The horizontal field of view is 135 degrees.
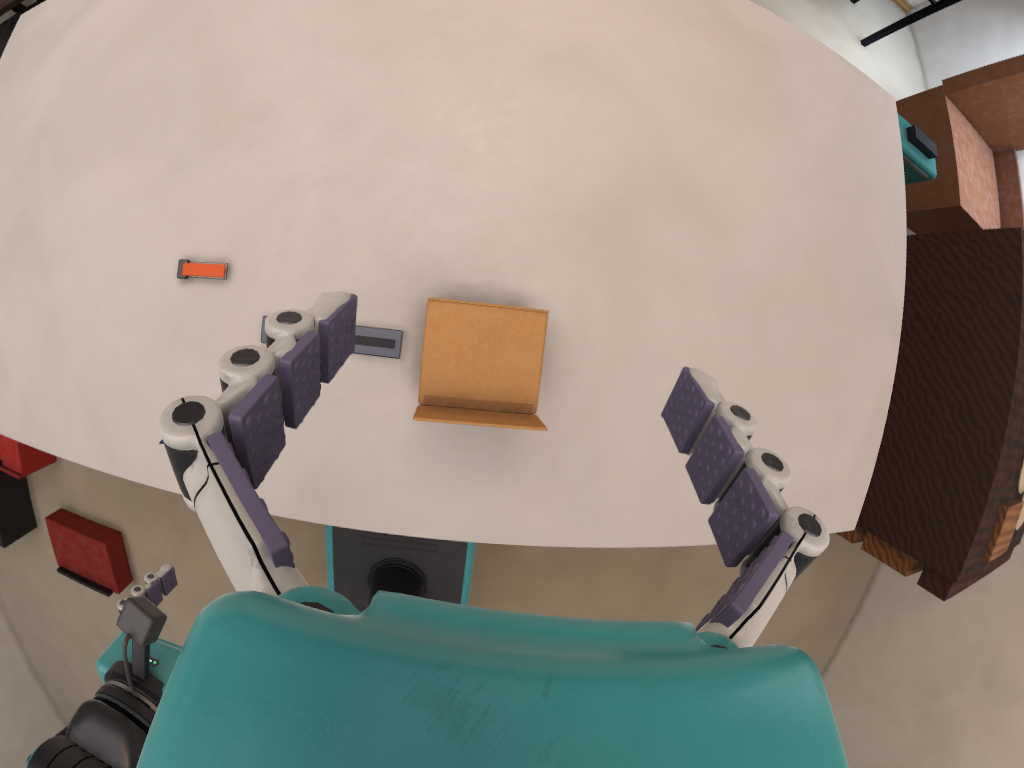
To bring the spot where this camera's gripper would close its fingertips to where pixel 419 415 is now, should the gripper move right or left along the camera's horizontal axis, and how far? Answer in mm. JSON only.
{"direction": "left", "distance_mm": 112}

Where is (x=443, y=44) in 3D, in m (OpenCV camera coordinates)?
(-0.118, -0.585, 0.582)

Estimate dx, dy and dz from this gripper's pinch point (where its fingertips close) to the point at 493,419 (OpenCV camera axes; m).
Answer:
(-0.025, 0.053, 0.377)

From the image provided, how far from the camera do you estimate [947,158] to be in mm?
1117

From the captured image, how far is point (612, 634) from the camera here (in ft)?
0.157

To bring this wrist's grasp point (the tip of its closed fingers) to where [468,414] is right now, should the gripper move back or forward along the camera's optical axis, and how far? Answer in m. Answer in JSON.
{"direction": "forward", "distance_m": 0.388}

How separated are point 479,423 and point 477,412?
0.054m

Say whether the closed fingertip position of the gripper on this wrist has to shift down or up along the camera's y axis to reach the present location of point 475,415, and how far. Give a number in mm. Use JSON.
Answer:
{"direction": "down", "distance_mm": 49}

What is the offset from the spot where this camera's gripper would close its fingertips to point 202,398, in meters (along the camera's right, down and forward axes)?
(-0.069, 0.013, -0.073)

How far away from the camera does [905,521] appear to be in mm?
1080

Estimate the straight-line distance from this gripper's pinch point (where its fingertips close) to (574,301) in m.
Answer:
0.558

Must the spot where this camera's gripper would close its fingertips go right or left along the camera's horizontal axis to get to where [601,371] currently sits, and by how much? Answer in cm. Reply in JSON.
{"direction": "right", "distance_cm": 14.6}

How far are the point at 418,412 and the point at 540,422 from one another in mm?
151

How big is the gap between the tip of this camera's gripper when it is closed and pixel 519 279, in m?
0.541

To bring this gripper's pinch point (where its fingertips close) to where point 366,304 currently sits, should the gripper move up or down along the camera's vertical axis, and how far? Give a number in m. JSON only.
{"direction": "up", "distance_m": 0.114}

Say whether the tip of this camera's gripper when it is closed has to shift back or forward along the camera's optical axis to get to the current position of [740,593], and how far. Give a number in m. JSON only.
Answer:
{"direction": "back", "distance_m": 0.082}

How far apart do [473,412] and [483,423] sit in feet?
0.173

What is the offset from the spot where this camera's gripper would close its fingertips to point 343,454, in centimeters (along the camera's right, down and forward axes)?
(-28.1, 12.6, 52.5)

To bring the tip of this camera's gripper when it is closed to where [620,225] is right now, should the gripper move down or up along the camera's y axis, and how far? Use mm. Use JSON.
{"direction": "up", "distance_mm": 254}

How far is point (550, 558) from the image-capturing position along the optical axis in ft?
5.181
